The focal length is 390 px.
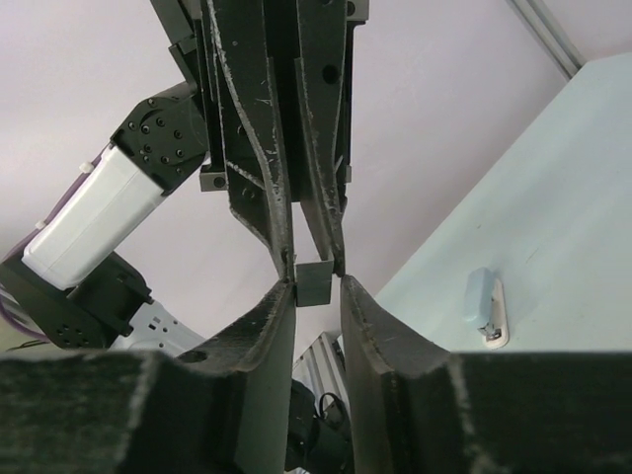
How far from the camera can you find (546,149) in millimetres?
622

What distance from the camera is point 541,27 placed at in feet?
2.217

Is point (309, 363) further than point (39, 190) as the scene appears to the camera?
Yes

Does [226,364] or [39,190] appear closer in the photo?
[226,364]

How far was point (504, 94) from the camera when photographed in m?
0.716

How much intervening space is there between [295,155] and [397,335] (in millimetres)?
97

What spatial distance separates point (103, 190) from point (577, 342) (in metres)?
0.458

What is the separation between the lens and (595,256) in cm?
42.5

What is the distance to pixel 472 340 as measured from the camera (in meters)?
0.487

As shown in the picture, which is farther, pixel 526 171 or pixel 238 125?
pixel 526 171

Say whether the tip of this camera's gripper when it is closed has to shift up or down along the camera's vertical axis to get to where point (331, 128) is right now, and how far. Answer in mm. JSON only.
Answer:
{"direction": "up", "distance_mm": 60}

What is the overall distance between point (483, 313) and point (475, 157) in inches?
15.63

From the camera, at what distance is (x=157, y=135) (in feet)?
0.950

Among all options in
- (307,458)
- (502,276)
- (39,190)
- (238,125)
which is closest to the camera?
(238,125)

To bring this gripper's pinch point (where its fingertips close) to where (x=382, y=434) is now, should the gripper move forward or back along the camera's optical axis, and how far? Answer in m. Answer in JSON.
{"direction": "back", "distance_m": 0.091}

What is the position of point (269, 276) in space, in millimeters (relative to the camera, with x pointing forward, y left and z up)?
(748, 99, -72)

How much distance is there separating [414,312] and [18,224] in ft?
2.246

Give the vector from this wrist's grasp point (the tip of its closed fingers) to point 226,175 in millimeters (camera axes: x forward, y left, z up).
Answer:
(39, 45, 48)

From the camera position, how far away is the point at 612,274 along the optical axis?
396mm

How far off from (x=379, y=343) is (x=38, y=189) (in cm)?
75.2

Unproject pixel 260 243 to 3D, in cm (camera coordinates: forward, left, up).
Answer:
(73.0, 11.4, -0.7)

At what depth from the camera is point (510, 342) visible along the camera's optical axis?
44.0 cm

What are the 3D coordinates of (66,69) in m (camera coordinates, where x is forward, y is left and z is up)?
(0.607, 0.404, 0.270)

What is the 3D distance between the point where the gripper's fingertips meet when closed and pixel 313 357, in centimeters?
66.4

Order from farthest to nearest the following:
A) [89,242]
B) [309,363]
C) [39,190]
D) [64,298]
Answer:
[309,363] → [39,190] → [64,298] → [89,242]

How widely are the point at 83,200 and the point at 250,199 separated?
0.211 metres

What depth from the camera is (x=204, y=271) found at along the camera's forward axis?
73.0cm
